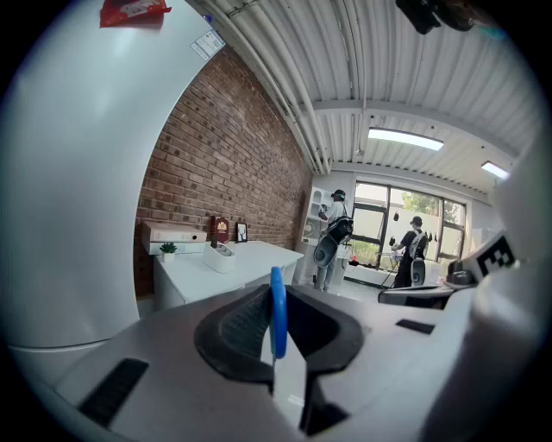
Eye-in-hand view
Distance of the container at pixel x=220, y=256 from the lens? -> 55.4 centimetres
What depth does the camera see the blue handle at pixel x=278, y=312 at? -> 8.0 centimetres
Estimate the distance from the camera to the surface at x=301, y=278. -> 234.6 centimetres
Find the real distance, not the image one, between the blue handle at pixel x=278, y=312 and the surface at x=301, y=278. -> 253.6 centimetres
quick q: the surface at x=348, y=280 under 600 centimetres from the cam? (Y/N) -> Y
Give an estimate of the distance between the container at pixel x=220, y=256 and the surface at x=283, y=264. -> 50.1 centimetres
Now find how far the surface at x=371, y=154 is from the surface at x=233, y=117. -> 312.1 centimetres
